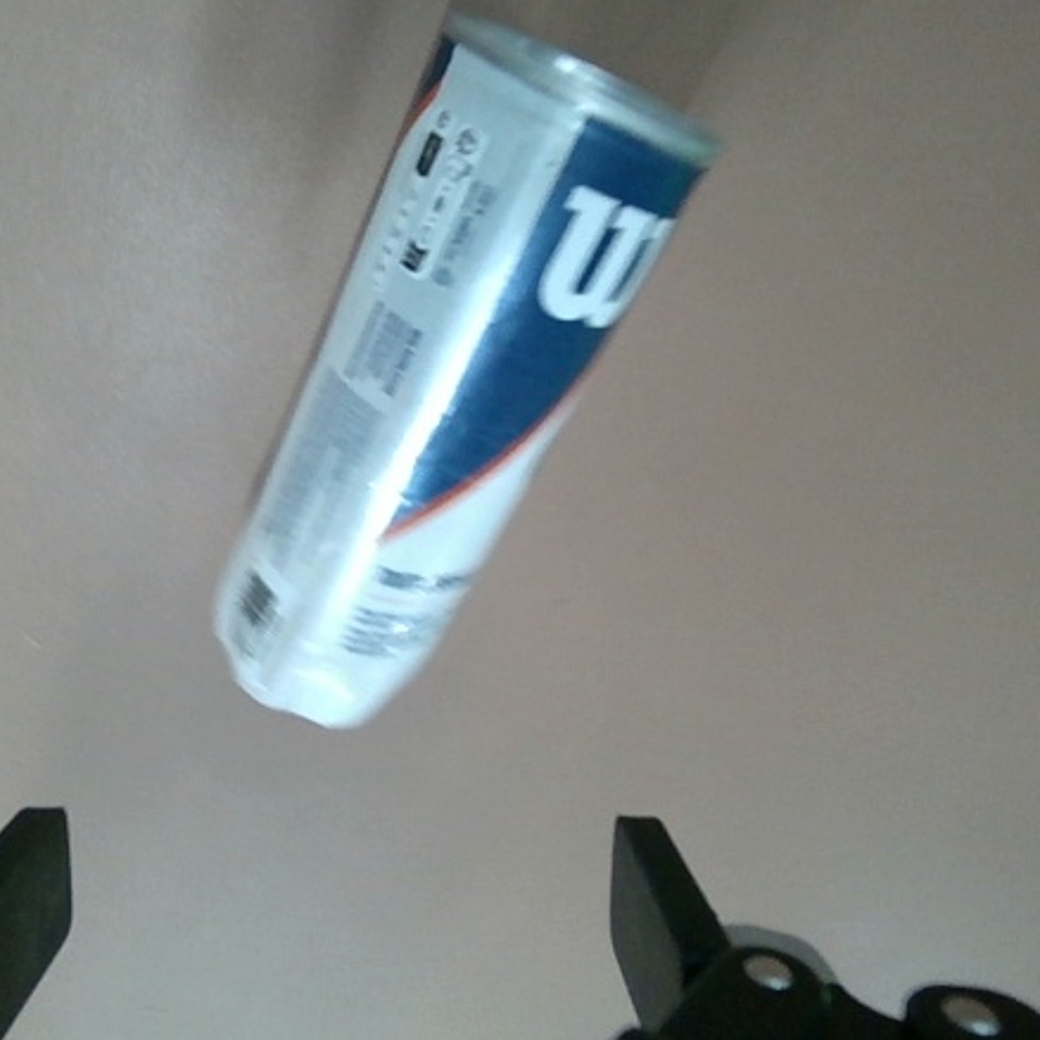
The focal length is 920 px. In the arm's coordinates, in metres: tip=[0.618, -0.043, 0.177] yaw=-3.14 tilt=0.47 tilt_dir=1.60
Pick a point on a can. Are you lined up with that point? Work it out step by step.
Can: at (540, 179)
Going straight down, the gripper lands at: (357, 531)
Gap right in the image ≈ 0.044 m
Gap up in the image ≈ 0.095 m
Image right, in the arm's axes = (cos(yaw), sin(yaw)) = (cos(-3.14), sin(-3.14)) = (-1.000, -0.002)
Image up, in the arm's axes = (-sin(yaw), cos(yaw)) = (0.002, -1.000)
Move = gap right · image right + gap up · image up = 0.044 · (-1.000, -0.002) + 0.095 · (0.002, -1.000) = (-0.044, -0.095) m
Goal = tip + move = (0.618, -0.043) + (-0.044, -0.095) = (0.574, -0.138) m
Length of the move = √((-0.044)² + (-0.095)²) = 0.105 m
Lined up (within 0.02 m)? 0.105 ≥ 0.02, so no
